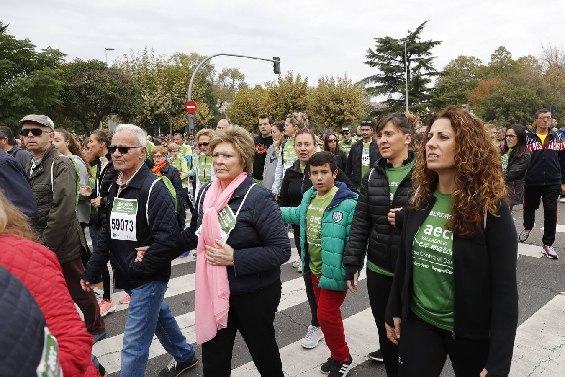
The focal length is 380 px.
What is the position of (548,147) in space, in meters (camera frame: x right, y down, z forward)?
(4.46, -0.69, 6.36)

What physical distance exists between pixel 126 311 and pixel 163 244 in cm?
264

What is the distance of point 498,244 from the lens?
1.82 meters

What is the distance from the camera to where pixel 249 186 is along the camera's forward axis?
8.52ft

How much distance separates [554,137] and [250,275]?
6.34 metres

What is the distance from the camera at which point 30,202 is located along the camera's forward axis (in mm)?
3215

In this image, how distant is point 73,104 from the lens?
86.3 feet

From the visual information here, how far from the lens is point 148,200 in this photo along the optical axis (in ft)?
9.05

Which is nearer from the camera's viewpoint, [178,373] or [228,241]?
[228,241]

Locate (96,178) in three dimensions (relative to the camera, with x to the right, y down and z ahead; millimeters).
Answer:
(-2547, -135, 5199)

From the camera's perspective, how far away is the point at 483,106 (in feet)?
128

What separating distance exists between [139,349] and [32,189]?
208 centimetres

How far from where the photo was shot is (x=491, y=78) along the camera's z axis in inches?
2149

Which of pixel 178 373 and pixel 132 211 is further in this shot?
pixel 178 373

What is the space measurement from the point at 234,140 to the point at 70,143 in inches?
137

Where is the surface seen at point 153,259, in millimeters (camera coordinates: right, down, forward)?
(-904, 498, 2662)

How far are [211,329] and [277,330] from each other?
1.89m

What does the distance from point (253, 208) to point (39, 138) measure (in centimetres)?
262

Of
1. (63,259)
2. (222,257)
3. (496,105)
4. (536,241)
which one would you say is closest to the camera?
(222,257)

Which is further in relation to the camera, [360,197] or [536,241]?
[536,241]

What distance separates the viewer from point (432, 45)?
1709 inches

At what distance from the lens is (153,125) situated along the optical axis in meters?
31.2

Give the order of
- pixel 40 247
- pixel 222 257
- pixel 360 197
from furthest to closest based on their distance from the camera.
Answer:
1. pixel 360 197
2. pixel 222 257
3. pixel 40 247
